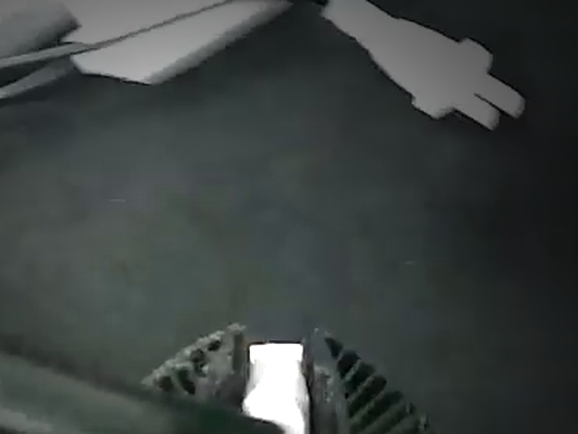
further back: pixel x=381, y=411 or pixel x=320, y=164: Pixel x=320, y=164
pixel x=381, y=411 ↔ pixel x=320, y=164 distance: 0.100 m
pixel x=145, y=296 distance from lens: 0.206 m
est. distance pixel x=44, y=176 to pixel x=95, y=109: 0.025 m
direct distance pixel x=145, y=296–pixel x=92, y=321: 0.018 m
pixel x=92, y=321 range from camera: 0.209 m
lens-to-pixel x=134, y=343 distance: 0.207 m
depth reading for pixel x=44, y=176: 0.210 m
